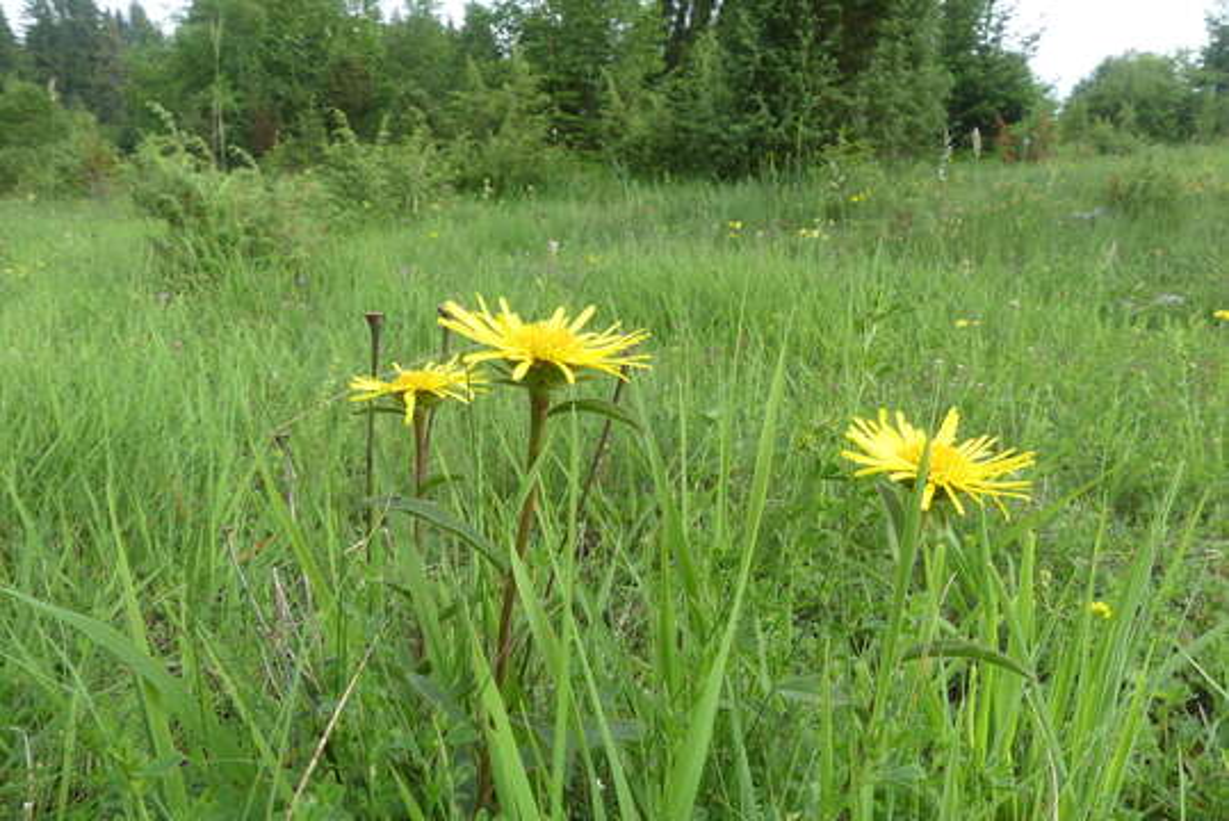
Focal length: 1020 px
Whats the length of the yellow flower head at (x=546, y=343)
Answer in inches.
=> Roughly 2.5 in.
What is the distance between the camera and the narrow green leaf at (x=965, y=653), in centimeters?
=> Around 28.6 cm.
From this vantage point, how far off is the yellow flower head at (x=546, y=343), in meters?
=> Somewhere near 0.311 m.
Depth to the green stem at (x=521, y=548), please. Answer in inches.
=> It's roughly 12.2 in from the lens.
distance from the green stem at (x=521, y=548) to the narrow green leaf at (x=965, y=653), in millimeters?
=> About 131 mm.
